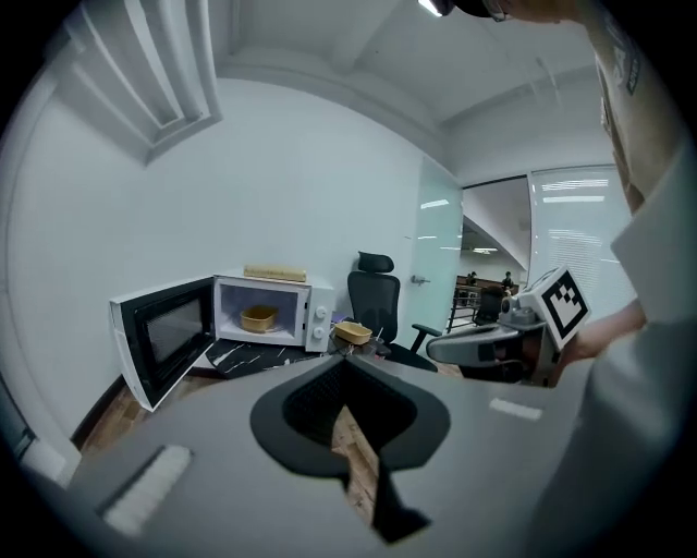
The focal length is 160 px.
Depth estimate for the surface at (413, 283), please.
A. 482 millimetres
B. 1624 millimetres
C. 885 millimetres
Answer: B. 1624 millimetres
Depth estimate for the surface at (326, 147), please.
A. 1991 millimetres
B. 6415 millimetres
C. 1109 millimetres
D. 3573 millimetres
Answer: C. 1109 millimetres
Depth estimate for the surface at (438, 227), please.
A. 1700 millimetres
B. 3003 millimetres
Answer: A. 1700 millimetres
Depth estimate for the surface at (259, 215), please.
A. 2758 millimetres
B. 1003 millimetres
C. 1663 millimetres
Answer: B. 1003 millimetres
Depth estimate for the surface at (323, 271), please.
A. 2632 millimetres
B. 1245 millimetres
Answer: B. 1245 millimetres
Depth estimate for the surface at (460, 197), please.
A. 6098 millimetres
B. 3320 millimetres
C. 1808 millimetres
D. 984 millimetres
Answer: C. 1808 millimetres
